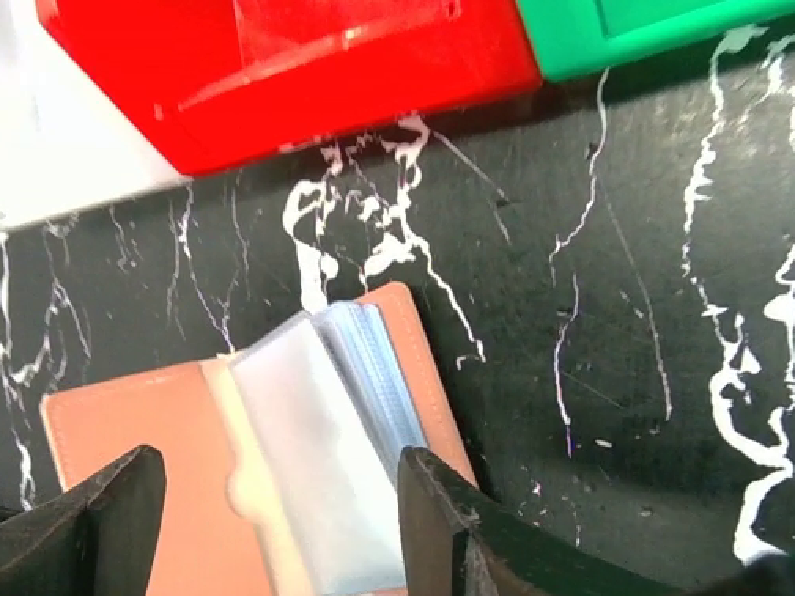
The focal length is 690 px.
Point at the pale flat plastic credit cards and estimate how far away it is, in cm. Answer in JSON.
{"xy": [359, 375], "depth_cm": 21.8}
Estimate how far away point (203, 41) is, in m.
0.227
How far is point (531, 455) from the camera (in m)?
0.213
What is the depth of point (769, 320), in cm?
17.2
